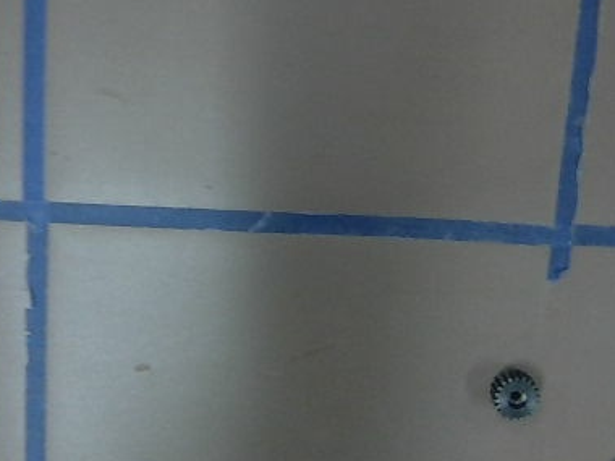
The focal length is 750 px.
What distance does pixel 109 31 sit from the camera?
1.045 ft

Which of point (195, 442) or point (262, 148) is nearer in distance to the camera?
point (262, 148)

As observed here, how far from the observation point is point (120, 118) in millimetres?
325

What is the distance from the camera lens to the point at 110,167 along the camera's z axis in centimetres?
32.9

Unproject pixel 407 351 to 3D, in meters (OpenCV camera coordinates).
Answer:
(0.045, 0.055, 0.342)

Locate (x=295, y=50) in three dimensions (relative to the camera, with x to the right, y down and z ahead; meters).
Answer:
(-0.005, -0.077, 0.318)

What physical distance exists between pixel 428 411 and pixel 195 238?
5.24 inches

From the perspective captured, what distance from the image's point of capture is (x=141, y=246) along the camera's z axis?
335 mm

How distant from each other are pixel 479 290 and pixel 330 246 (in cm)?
7.0

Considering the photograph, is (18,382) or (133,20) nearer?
(133,20)

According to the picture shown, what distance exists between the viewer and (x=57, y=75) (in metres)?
0.322

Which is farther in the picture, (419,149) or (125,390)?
(125,390)

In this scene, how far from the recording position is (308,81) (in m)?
0.320

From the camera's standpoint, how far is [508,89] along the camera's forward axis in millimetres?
319

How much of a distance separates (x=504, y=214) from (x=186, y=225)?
0.140 metres

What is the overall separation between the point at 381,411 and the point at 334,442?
2.6 centimetres

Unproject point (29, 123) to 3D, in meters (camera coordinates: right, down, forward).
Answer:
(-0.121, -0.047, 0.327)

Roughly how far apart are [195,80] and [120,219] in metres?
0.070

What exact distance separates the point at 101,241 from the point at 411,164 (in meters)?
0.142

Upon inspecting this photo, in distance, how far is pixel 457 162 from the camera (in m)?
0.326

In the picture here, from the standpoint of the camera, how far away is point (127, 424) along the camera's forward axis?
351 millimetres
